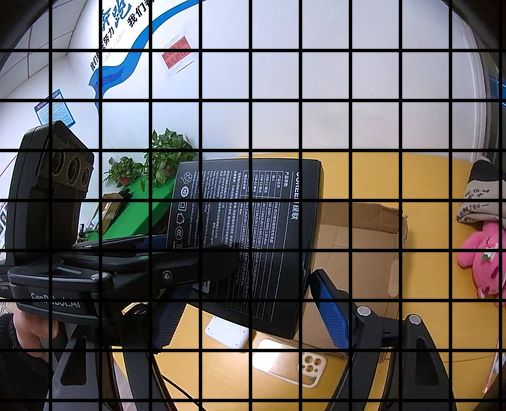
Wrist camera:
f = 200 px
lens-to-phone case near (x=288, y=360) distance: 0.315 m
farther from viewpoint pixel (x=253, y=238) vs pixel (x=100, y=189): Pixel (x=100, y=189)
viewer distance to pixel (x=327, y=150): 0.835 m
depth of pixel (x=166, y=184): 1.320 m
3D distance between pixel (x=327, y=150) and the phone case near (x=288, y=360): 0.850 m
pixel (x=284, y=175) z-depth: 0.095 m
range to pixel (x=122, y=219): 1.213 m
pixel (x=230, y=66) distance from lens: 0.714 m
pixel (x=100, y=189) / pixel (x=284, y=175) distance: 2.579 m
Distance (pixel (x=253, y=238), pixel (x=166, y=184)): 1.386 m
